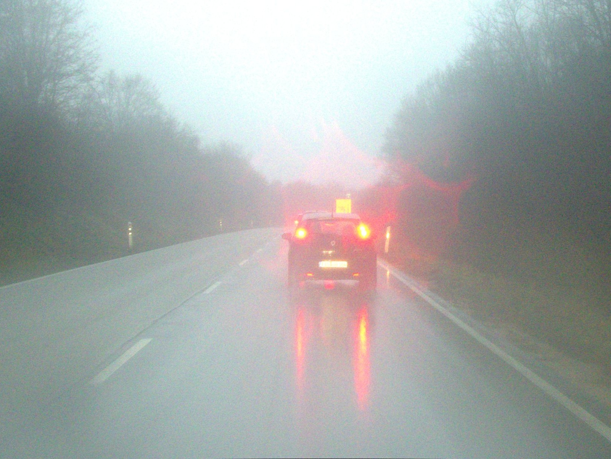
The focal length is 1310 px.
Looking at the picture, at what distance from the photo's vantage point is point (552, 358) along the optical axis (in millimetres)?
13692

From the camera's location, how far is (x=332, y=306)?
76.8 ft

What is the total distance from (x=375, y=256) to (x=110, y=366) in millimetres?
11405

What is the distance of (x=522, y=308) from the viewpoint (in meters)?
19.7

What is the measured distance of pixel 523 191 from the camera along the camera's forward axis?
46.5 meters

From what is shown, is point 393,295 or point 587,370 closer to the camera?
point 587,370

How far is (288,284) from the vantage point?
23476 mm

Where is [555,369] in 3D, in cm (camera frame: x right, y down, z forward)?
(252, 139, 1315)

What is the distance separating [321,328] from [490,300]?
3192mm

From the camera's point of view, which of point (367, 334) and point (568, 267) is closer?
point (367, 334)

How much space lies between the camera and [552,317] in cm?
1723

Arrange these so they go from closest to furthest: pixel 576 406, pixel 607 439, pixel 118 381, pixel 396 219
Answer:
1. pixel 607 439
2. pixel 576 406
3. pixel 118 381
4. pixel 396 219

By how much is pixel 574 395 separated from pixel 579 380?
1916 mm

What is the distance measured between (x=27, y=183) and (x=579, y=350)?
1477 inches

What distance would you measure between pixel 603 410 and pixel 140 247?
123 ft

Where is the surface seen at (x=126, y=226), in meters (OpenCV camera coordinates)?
(-6.42, -0.12, 46.93)

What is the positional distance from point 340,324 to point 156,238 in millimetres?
24188

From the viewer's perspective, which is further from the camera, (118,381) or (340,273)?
(340,273)

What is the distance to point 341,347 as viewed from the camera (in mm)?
23442

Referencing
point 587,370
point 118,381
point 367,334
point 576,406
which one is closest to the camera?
point 576,406

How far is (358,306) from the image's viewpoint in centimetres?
2340

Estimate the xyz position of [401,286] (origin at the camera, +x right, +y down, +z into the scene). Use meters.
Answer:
(1.71, 1.02, 23.45)

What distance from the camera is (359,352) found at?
2342 centimetres
